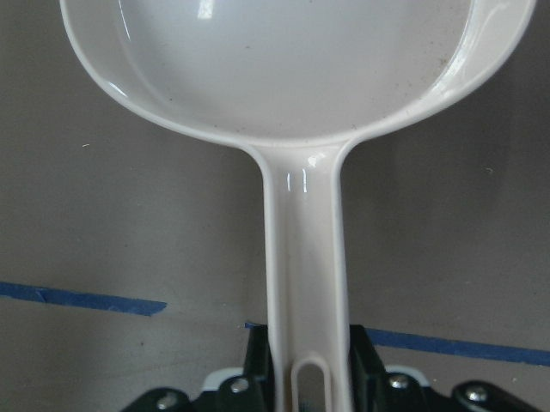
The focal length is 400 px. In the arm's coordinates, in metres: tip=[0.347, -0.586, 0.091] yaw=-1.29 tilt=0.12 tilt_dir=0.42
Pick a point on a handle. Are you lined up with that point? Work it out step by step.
Handle: pixel (308, 324)
Going straight down, the gripper lands at: (306, 349)
Gap right in the picture ≈ 0.000 m
Gap up in the picture ≈ 0.012 m
Picture right, in the arm's axes = (cos(yaw), sin(yaw)) = (cos(-1.29), sin(-1.29)) = (0.277, -0.961)
Picture up, in the arm's axes = (-sin(yaw), cos(yaw)) = (0.961, 0.277)
Move = gap right · picture right + gap up · picture up = 0.000 · (0.277, -0.961) + 0.012 · (0.961, 0.277) = (0.012, 0.003) m
Target = tip + move = (0.347, -0.586) + (0.012, 0.003) = (0.359, -0.583) m
Length of the move = √(0.012² + 0.003²) = 0.012 m
Lined up (within 0.02 m)? 0.012 < 0.02, so yes
